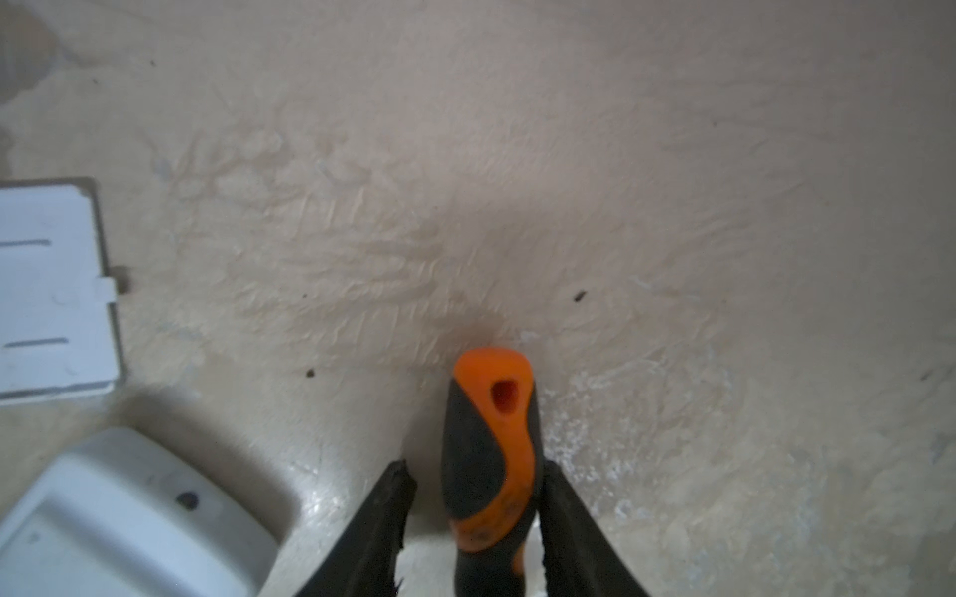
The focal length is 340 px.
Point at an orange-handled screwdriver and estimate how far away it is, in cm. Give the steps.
Location: (493, 456)
Edges: (441, 472), (542, 472)
Size in the image = 542 - 441 = 101 px
Physical size ≈ 2.4 cm
Distance = focal length × physical size / size in the image = 340 × 2.4 / 101 = 8.1 cm
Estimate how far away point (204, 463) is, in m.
0.092
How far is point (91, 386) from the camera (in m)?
0.086
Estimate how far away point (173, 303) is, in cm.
8.9
